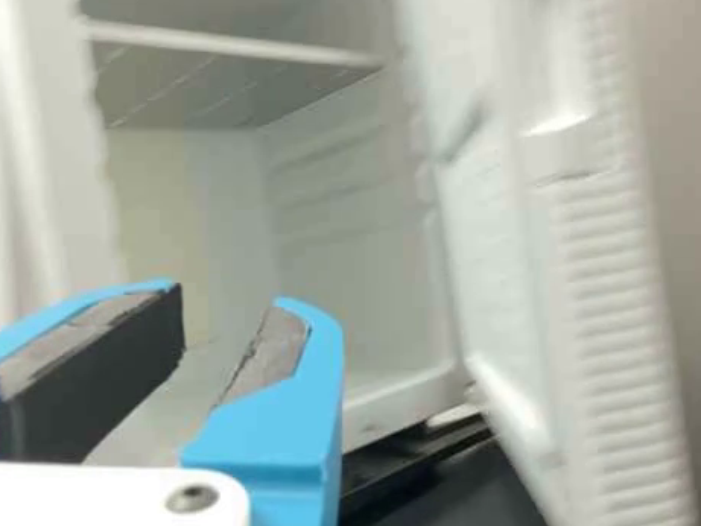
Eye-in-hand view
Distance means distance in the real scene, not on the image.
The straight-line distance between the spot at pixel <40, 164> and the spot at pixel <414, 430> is three hundred eleven millimetres.
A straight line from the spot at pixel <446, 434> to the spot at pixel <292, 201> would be two hundred eighty-seven millimetres long.
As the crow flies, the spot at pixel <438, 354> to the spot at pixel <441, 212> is one hundred twelve millimetres.
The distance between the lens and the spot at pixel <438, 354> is five hundred eleven millimetres.
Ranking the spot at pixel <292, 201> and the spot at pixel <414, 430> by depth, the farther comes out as the spot at pixel <292, 201>.
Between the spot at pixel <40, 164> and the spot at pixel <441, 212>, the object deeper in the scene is the spot at pixel <441, 212>.
